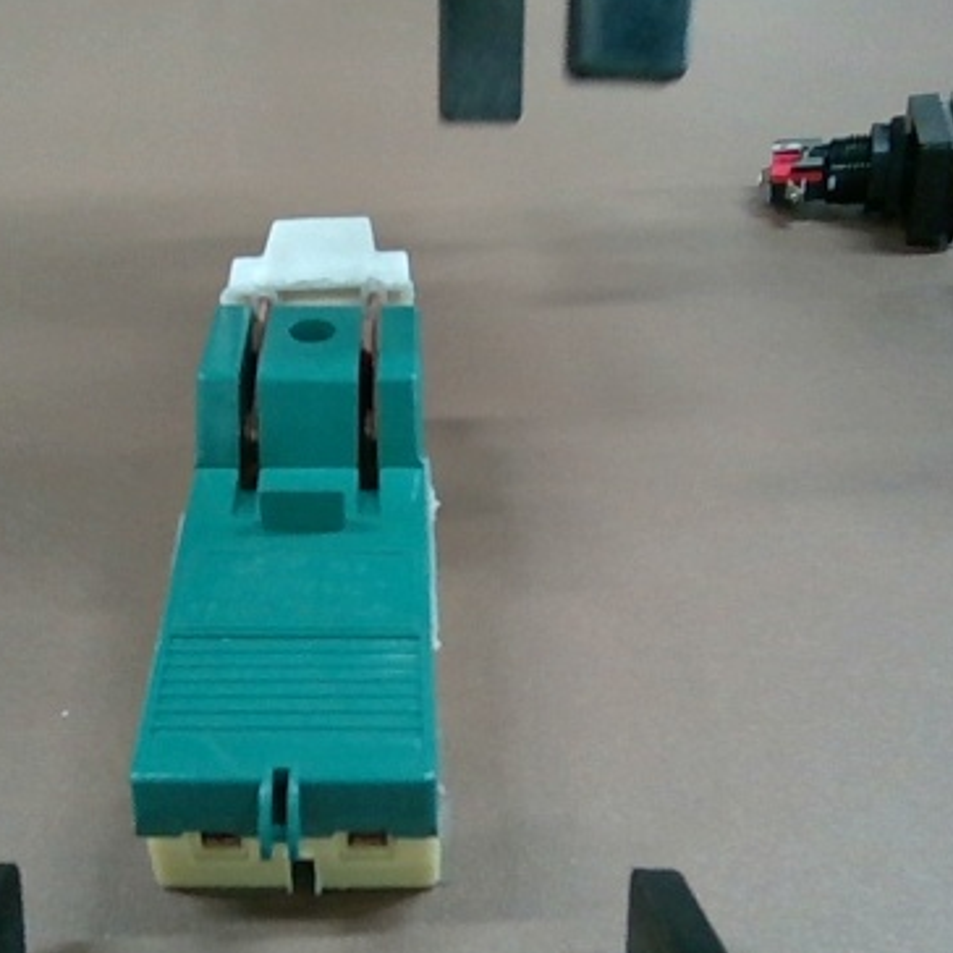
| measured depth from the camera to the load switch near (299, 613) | 16.1 cm |
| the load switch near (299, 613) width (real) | 4.4 cm |
